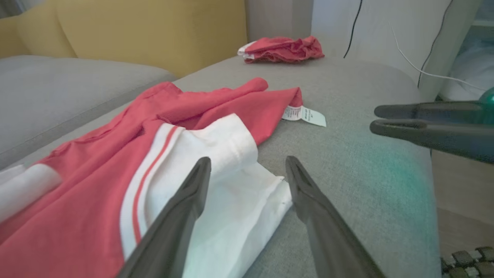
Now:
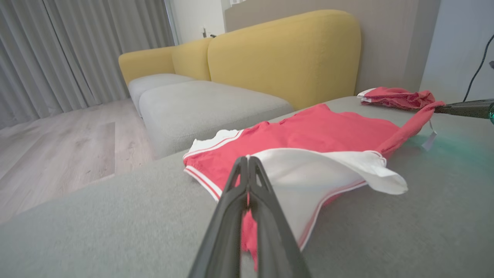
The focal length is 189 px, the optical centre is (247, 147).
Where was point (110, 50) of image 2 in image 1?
out of view
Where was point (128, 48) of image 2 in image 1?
out of view
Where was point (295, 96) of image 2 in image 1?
[179, 64]
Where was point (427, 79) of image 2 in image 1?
[314, 29]
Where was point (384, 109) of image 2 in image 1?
[270, 65]
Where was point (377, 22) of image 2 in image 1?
out of view
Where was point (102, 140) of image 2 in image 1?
out of view
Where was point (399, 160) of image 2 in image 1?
[279, 139]
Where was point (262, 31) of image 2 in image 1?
out of view
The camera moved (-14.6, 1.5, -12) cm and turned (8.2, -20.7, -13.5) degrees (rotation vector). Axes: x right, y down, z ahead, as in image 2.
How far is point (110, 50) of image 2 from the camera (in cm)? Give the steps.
Match in image 1: out of view, so can't triangulate
Estimated depth ~ 278.1 cm
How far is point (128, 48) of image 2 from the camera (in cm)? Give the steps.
Match in image 1: out of view, so can't triangulate
Estimated depth ~ 290.4 cm
